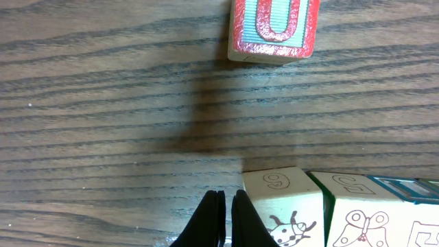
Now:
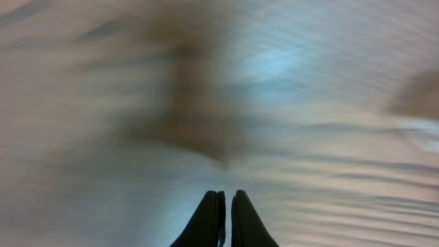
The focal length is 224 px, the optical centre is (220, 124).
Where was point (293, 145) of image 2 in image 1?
[37, 30]
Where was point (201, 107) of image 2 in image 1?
out of view
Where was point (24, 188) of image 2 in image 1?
out of view
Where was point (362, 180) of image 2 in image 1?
[131, 52]
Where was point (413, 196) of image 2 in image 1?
[200, 56]
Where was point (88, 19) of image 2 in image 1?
out of view
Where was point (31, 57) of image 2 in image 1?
out of view
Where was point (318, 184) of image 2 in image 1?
[84, 69]
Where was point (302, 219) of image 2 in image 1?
[86, 114]
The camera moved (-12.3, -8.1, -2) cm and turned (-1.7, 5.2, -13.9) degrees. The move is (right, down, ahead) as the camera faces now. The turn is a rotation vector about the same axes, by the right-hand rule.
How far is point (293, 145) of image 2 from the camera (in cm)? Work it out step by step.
In image 1: (37, 30)
Lens distortion: small
Without the rotation = (37, 30) rotated by (1.7, -5.2, 13.9) degrees = (30, -34)
Parallax in x = 30 - 293 = -263 px
Pixels from centre = 30 - 220 = -190 px
Depth = (focal length * move right - pixels from centre * move ahead) / parallax = (224 * (-12.3) - (-190) * (-2)) / (-263) = (-2755.2 - 380) / (-263) = -3135.2 / (-263) = 11.9 cm
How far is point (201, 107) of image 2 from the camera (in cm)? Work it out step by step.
In image 1: out of view, so can't triangulate
Depth: about 11.1 cm
